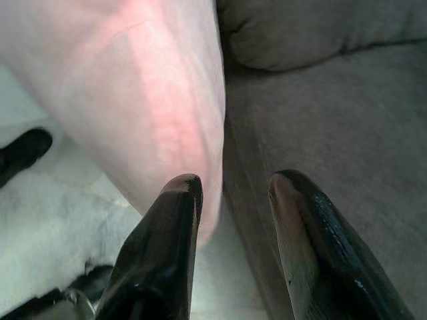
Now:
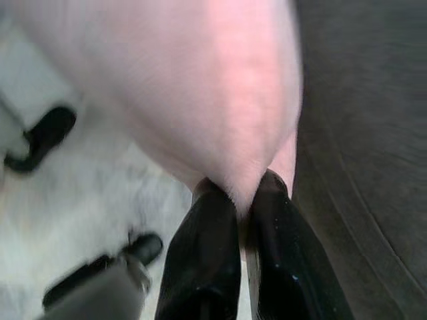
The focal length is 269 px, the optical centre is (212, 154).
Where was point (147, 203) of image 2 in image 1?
[110, 234]
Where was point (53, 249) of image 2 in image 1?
[3, 273]
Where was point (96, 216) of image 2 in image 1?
[55, 242]
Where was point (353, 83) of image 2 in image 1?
[294, 160]
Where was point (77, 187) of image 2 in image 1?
[40, 211]
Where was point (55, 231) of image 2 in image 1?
[9, 255]
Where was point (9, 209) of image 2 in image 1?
out of view
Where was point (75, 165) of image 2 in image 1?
[42, 189]
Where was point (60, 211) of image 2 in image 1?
[18, 234]
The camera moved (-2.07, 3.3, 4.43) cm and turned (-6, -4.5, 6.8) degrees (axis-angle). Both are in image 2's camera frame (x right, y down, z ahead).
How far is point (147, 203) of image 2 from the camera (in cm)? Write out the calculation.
Same point in image 1: (110, 234)
Lens distortion: small
Corrected for the turn = (110, 234) rotated by (6, 4.5, -6.8) degrees = (144, 212)
Disparity in y = 212 - 203 = 9 px, too small to triangulate
Depth ≈ 62.6 cm
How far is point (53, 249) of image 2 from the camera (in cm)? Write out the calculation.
Same point in image 1: (3, 273)
Lens distortion: small
Corrected for the turn = (3, 273) rotated by (6, 4.5, -6.8) degrees = (55, 256)
Disparity in y = 256 - 249 = 7 px, too small to triangulate
Depth ≈ 60.9 cm
